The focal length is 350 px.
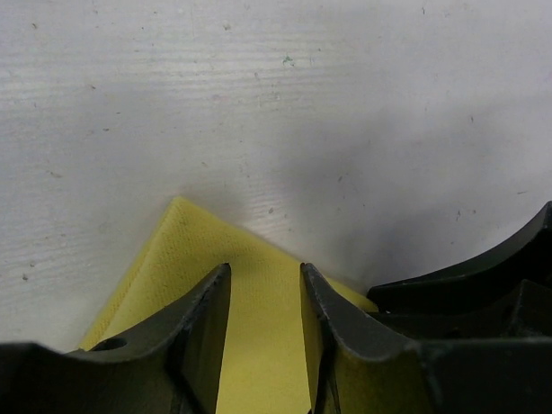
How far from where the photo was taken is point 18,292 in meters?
0.160

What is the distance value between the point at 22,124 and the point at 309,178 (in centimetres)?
13.3

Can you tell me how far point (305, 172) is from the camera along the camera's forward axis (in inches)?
7.57

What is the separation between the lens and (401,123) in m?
0.205

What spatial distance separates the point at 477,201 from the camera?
0.799 ft

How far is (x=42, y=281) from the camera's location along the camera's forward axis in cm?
16.2

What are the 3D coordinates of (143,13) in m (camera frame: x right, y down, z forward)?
(-0.056, -0.082, 0.148)

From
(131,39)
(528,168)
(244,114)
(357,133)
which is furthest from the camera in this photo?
(528,168)

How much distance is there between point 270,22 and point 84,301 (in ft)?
0.528

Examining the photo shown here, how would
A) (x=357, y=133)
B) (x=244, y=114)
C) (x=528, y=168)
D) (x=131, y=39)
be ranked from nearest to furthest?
(x=131, y=39) < (x=244, y=114) < (x=357, y=133) < (x=528, y=168)

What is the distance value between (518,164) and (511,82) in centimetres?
6.0

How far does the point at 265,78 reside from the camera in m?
0.172

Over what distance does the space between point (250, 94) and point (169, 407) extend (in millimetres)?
142

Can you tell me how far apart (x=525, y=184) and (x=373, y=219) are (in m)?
0.137

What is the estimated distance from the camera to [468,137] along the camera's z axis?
0.226 metres

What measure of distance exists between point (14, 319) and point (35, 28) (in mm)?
126

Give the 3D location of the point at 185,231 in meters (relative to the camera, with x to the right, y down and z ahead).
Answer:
(-0.045, 0.012, 0.176)

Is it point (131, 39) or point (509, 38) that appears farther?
point (509, 38)

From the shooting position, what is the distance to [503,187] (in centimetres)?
24.9

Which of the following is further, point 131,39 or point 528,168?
point 528,168

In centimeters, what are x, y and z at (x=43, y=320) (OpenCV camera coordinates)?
(-11.0, 5.4, 16.6)

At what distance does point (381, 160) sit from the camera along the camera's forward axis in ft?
0.680

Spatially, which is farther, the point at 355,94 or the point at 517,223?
the point at 517,223
